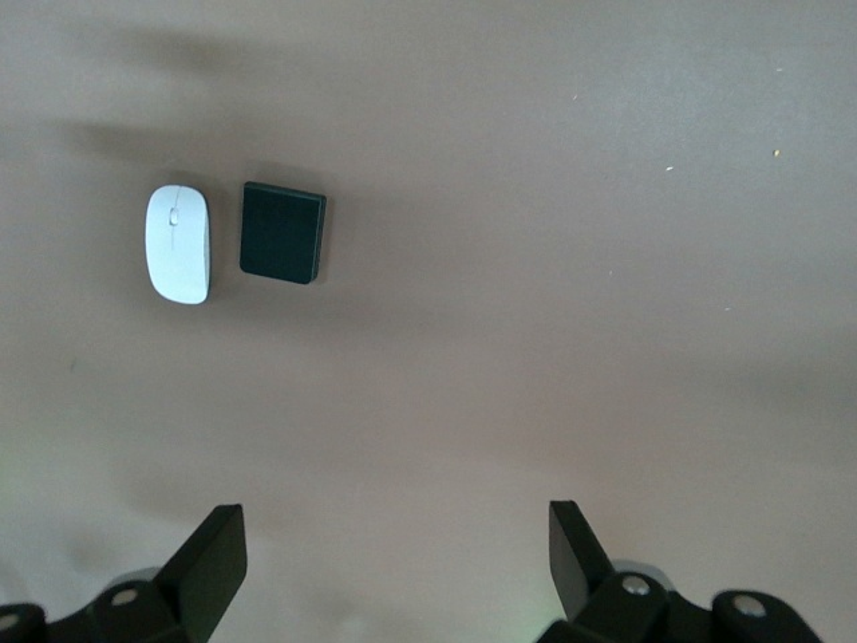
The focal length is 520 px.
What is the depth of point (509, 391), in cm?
50.8
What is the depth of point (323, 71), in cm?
43.3
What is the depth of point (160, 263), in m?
0.48
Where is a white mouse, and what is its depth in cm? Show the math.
Location: (177, 215)
Edges: (178, 185), (178, 302)
Size in pixels = 302 - 185 = 117 px
Real size: about 11.0 cm
Distance from the camera = focal length * real size / size in pixels = 520 * 11.0 / 117 = 48.9 cm
